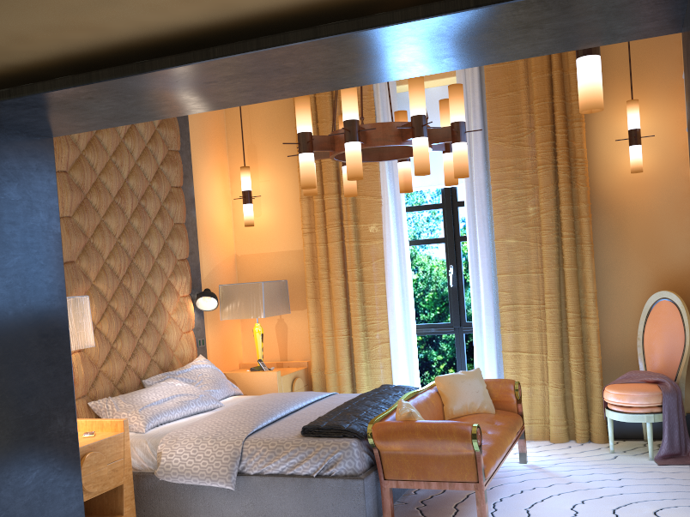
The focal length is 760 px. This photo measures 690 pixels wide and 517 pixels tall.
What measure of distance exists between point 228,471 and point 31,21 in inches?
112

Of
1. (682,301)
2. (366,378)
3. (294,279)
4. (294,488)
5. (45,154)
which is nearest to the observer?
(45,154)

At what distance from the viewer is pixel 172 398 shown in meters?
5.20

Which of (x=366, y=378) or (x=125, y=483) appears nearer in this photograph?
(x=125, y=483)

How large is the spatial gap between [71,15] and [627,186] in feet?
15.6

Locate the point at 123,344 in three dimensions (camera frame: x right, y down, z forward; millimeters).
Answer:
(-1561, 605, 5346)

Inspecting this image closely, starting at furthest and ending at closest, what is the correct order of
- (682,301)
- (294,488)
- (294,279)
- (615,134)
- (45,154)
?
(294,279) > (615,134) > (682,301) > (294,488) > (45,154)

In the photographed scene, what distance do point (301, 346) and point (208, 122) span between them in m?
2.18

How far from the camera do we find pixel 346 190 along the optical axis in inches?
197

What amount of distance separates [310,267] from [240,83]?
4096 millimetres

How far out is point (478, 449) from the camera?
3955 millimetres

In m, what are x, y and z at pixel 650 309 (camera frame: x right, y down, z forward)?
(2.30, 0.38, 5.69)

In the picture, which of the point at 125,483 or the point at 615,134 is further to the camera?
the point at 615,134

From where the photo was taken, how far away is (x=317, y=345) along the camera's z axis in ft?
21.7

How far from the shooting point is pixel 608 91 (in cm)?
591

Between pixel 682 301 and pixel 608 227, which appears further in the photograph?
pixel 608 227

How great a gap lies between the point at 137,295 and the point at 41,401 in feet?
8.48

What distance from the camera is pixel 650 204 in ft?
19.0

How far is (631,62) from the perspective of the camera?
5.85 m

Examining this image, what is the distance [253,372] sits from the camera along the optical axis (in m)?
6.27

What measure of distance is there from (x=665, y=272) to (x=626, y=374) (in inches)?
34.1

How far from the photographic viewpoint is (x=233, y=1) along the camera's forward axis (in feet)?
6.84

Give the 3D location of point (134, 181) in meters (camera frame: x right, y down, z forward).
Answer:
(-1.55, -0.56, 5.64)
